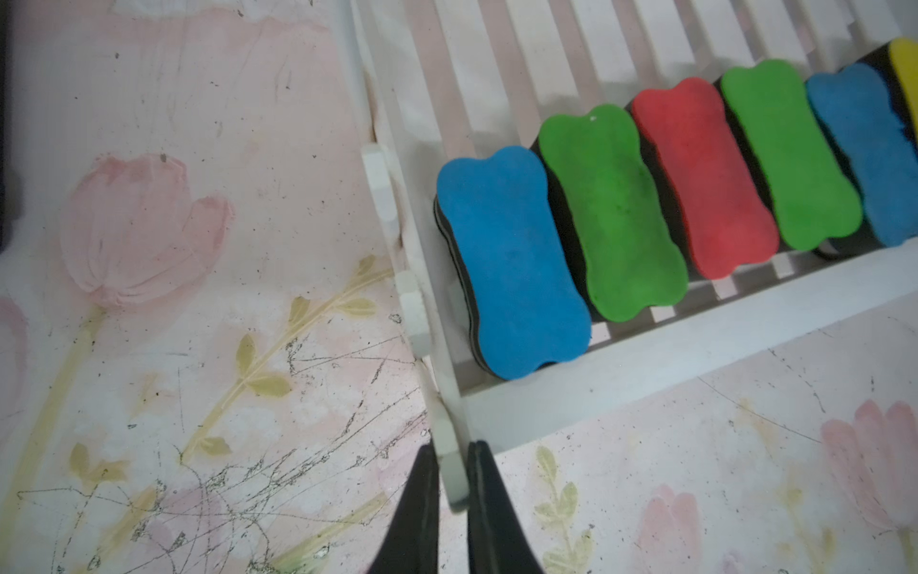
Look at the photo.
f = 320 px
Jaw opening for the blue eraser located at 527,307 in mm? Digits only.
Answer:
34
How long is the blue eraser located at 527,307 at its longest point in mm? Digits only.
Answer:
65
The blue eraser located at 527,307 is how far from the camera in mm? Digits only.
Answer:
101
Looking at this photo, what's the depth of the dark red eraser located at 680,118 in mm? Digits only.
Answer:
118
